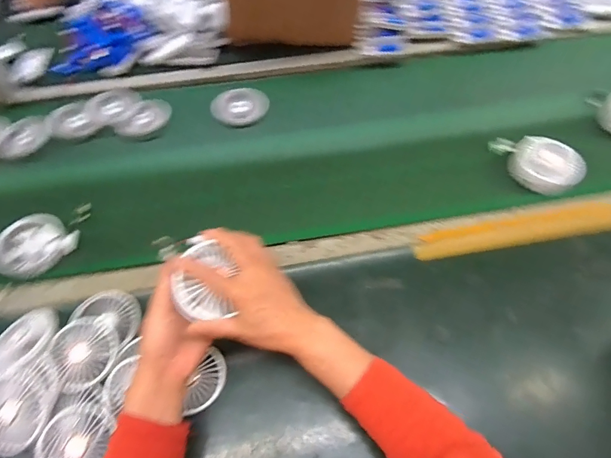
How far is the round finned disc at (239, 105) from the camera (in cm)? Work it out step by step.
Endpoints: (210, 107), (269, 107)
Physical span ≈ 11.3 cm
Span in the image = 269 - 210 = 59 px
Focal length ≈ 390 px
Depth = focal length · physical span / span in the image = 390 · 11.3 / 59 = 74.7 cm
